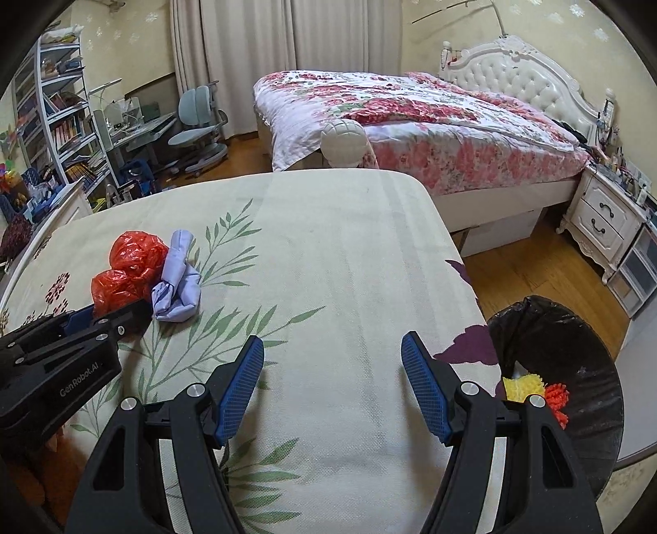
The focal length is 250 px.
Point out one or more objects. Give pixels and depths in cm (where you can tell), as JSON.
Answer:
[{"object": "white nightstand", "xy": [604, 222]}, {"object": "pink floral cover", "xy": [411, 115], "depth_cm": 49.3}, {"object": "black-lined trash bin", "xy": [575, 370]}]

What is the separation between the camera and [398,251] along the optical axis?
0.588 feet

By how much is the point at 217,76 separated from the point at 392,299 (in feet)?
9.027

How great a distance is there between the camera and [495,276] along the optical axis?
37.73 inches

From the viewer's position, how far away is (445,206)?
2.237 ft

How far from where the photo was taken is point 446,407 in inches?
2.71

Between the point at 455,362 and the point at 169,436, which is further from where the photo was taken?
the point at 455,362

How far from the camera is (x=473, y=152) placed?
1.832 ft

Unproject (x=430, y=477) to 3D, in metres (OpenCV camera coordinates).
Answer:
(0.045, 0.092, 0.082)

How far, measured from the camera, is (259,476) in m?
0.084

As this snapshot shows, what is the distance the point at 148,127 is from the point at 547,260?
284.5 centimetres

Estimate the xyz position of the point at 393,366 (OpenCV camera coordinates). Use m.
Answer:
(0.032, 0.046, 0.122)

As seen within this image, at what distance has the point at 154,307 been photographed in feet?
0.420

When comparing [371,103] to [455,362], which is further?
[371,103]

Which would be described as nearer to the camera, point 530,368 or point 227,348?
point 227,348

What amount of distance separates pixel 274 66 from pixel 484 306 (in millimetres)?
2690

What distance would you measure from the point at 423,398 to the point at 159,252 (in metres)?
0.182

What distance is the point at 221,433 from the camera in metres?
0.063
